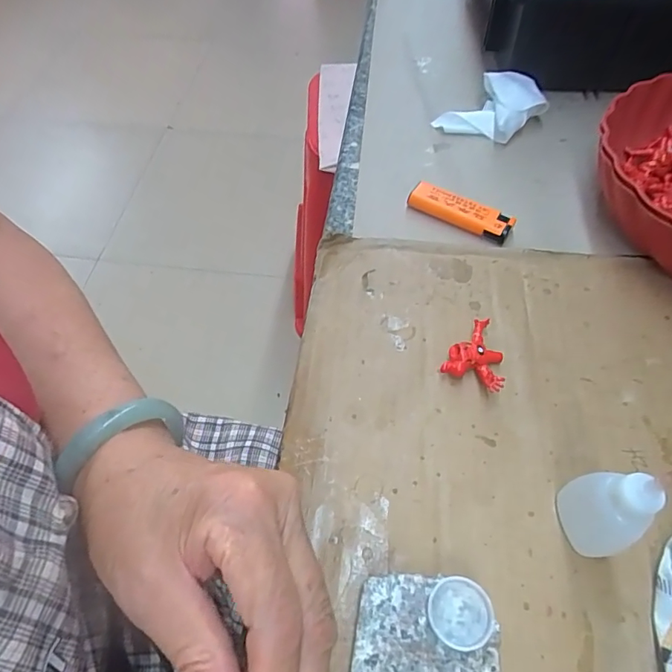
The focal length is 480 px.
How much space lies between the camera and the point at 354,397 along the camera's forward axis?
0.282 metres

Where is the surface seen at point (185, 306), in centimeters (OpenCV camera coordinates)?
(-42.5, -8.3, 134.7)

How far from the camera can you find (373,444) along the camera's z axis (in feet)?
0.877

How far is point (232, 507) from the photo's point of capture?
0.162 meters

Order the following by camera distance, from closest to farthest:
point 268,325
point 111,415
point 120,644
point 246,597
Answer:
point 246,597 < point 111,415 < point 120,644 < point 268,325

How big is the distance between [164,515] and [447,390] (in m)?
0.174

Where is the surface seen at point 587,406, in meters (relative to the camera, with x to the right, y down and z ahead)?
(0.147, 0.041, 0.280)

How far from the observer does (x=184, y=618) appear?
161mm

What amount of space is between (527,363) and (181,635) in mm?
231

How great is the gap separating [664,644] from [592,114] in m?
0.424

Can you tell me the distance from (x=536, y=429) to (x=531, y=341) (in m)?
0.060

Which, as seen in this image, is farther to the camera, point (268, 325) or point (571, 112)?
point (268, 325)

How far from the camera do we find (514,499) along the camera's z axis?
25.0 cm

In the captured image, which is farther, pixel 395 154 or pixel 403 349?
pixel 395 154

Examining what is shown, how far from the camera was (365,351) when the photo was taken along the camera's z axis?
11.73 inches

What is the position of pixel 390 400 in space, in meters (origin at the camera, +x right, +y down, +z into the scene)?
(0.032, 0.038, 0.281)

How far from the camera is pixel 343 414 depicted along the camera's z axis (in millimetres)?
274

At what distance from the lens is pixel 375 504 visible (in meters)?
0.248

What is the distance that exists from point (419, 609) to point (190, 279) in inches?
48.54

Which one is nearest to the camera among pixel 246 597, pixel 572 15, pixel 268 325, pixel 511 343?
pixel 246 597

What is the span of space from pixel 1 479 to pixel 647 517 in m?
0.242

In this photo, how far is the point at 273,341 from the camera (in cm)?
131.4

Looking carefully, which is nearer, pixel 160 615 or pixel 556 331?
pixel 160 615
